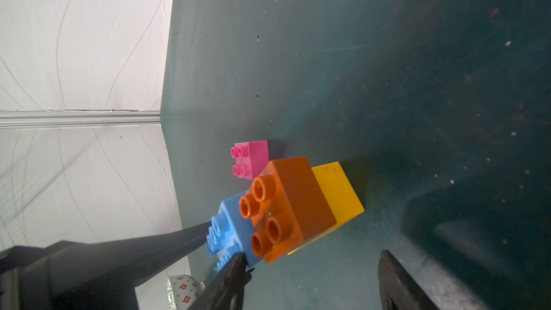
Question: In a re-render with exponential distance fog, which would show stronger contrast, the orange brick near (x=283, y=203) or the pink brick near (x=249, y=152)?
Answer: the orange brick

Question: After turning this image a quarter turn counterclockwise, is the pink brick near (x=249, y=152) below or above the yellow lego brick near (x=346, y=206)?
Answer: below

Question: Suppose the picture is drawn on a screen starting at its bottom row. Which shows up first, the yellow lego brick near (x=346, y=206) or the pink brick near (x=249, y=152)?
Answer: the yellow lego brick

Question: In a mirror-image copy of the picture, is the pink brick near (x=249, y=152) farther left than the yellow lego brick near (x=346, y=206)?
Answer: no

